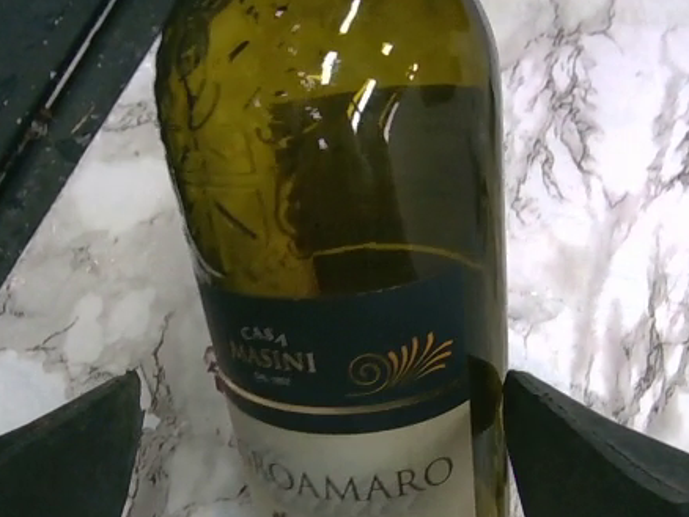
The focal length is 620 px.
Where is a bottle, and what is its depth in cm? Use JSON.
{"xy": [329, 69], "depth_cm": 10.7}
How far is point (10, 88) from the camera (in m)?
0.247
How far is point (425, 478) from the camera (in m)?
0.139
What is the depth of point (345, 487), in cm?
13.8
